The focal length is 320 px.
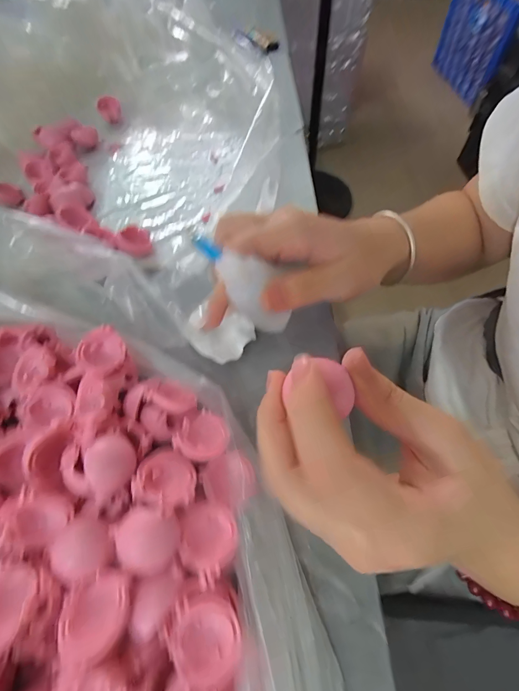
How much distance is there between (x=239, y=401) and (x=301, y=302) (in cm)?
7.5

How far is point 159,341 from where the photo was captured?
0.221m

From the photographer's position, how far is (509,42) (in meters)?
1.548

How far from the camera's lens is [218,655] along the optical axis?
13.7 centimetres

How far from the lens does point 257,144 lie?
332 millimetres

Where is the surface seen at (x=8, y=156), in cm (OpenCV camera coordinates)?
(-26.6, -20.0, 33.8)

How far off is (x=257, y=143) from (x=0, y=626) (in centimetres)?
40.0

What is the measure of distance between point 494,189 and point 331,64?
5.213 ft

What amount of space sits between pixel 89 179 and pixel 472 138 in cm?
176.4

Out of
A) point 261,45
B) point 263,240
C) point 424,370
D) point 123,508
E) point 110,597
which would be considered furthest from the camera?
point 261,45

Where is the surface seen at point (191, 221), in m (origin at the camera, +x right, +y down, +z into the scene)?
(-0.065, -0.119, 0.307)

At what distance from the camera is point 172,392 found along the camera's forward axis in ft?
0.662

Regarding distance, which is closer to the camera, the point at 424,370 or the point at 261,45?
the point at 424,370

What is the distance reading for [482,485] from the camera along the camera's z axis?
120 mm

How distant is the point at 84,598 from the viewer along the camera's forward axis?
0.143 m

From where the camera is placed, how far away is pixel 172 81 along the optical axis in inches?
16.01

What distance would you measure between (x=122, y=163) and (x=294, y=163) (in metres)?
0.195

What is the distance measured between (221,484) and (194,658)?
70 mm

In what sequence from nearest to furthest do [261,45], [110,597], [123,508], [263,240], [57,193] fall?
[110,597] < [123,508] < [263,240] < [57,193] < [261,45]

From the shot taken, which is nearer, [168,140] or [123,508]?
[123,508]

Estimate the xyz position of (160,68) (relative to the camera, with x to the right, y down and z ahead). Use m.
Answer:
(-0.123, -0.344, 0.397)

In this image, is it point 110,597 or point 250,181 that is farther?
point 250,181

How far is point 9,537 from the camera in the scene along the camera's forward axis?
0.153m
